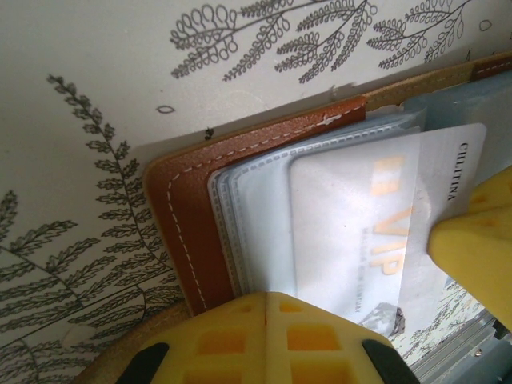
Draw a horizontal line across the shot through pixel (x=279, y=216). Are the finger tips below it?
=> yes
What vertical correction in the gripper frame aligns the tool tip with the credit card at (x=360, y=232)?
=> up: 20 millimetres
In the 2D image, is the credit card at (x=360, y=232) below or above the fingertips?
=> above
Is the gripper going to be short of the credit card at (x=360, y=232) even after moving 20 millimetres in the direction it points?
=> no
